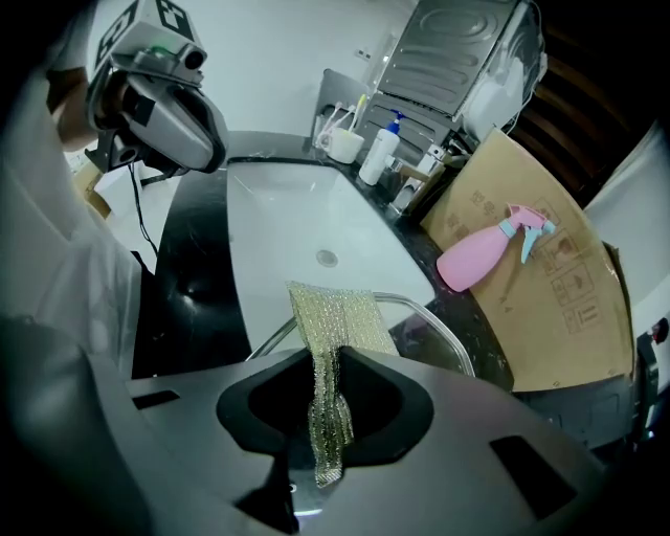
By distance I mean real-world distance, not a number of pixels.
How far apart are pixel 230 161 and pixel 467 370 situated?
23.43 inches

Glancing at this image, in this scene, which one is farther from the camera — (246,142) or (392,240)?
(246,142)

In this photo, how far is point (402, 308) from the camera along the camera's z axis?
0.197 metres

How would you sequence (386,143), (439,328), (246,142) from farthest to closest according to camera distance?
1. (246,142)
2. (386,143)
3. (439,328)

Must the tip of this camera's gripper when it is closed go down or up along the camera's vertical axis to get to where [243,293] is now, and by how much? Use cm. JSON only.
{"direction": "up", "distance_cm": 2.8}

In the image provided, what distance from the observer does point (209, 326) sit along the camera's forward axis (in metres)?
0.117

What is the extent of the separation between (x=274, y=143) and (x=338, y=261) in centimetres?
44.3

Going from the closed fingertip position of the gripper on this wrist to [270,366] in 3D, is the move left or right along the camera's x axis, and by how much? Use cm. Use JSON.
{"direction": "left", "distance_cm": 2.5}

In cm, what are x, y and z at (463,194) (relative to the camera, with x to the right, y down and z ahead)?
(27.4, -15.7, 25.9)

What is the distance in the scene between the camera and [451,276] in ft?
0.847

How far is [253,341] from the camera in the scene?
126 mm

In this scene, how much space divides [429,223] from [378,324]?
0.349 meters

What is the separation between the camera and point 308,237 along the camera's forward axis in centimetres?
23.6

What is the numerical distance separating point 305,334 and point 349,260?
151mm

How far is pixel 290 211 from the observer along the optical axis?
0.846 ft

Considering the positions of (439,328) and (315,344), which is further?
(439,328)

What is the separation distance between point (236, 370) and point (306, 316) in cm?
6.0

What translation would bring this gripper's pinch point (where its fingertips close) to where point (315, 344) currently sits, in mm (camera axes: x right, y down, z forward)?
(-5, 0, -3)

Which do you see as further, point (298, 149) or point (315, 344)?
point (298, 149)

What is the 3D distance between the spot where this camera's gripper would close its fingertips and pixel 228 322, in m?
0.090

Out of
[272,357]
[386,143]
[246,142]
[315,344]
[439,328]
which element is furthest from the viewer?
[246,142]

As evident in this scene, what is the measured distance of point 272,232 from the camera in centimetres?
21.6

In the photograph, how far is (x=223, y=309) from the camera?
0.130m

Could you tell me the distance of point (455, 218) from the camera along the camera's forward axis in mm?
289

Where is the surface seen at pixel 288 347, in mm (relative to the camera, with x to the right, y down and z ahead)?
(-40, 70, 131)

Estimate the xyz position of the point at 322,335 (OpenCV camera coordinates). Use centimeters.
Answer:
(-0.7, 4.8, 11.0)

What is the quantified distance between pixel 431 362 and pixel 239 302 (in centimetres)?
23.4
